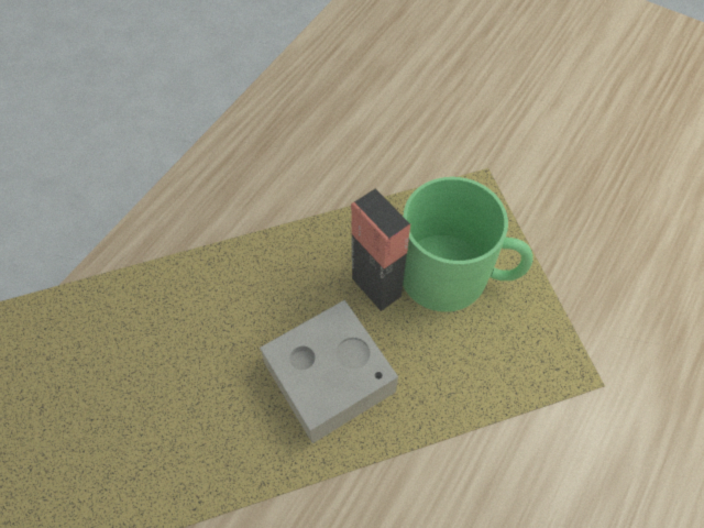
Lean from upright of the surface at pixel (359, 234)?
0°

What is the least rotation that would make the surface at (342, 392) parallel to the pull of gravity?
90°

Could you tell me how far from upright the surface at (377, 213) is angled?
90°

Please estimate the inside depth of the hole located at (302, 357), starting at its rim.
1.0cm

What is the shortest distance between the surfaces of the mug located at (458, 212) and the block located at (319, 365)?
6.0cm

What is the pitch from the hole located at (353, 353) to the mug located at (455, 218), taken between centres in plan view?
12.8cm

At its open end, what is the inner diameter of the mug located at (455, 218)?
8.0cm

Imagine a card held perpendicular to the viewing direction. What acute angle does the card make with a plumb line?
60°

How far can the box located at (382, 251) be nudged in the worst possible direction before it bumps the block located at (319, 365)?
2.9cm

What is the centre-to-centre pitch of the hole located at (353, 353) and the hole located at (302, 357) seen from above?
4.2cm

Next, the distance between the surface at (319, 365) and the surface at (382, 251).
10.8cm

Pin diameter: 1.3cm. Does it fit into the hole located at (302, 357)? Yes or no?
Yes

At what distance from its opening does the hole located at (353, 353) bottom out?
0.4cm

